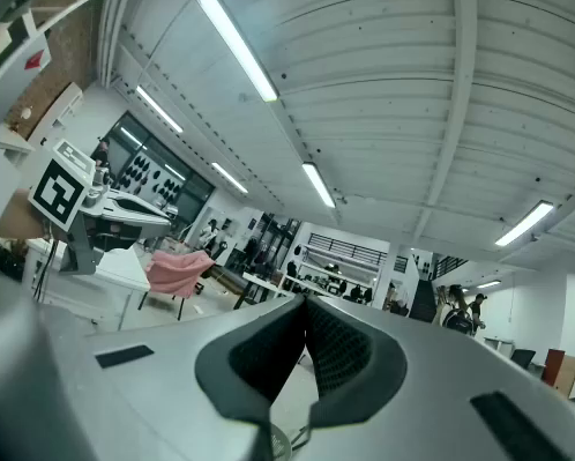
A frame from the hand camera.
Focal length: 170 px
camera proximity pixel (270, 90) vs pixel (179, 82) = pixel (270, 90)
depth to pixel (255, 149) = 3.15 metres
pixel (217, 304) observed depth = 3.17 metres
